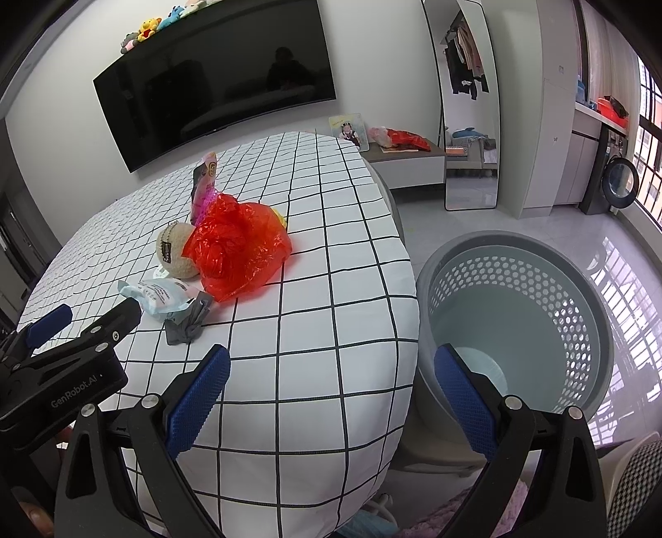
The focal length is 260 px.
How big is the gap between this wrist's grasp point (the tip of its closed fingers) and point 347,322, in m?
0.075

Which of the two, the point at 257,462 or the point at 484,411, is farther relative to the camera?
the point at 257,462

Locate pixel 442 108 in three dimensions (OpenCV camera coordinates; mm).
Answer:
(612, -963, 1070)

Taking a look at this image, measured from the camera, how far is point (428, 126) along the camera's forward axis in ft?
4.223

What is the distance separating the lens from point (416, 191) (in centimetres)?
163.3

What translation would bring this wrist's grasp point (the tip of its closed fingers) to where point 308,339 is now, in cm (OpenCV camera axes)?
(-2.0, 0.8, 6.9)

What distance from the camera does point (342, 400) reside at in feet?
0.527

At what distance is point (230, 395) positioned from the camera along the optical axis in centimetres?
17.3

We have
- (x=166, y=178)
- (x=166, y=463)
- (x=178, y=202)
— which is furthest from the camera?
(x=166, y=178)

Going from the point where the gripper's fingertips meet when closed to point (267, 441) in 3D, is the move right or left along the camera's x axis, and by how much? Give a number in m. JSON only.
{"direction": "left", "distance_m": 0.046}

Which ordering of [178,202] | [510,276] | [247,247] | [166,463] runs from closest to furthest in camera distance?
[166,463]
[247,247]
[510,276]
[178,202]

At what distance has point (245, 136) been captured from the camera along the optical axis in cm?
126.7

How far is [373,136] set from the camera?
4.314 feet

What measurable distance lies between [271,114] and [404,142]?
30.56 inches

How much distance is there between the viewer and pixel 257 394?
0.172 meters

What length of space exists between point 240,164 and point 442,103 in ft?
3.955

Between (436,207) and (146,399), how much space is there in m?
1.686

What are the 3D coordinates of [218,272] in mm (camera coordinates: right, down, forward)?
(-100, -9, 208)

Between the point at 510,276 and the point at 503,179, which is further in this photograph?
the point at 503,179

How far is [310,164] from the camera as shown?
43.1 cm

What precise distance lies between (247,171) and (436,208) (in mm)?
1338

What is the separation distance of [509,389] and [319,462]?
0.391 metres

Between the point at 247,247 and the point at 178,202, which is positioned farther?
the point at 178,202

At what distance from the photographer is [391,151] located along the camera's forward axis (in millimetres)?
1284

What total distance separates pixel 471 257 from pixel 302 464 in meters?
0.301

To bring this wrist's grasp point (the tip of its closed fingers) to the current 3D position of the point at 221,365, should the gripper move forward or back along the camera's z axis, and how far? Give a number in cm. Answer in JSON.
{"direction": "back", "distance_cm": 2.8}

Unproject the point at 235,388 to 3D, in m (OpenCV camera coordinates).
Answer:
(-0.076, 0.083, 0.177)
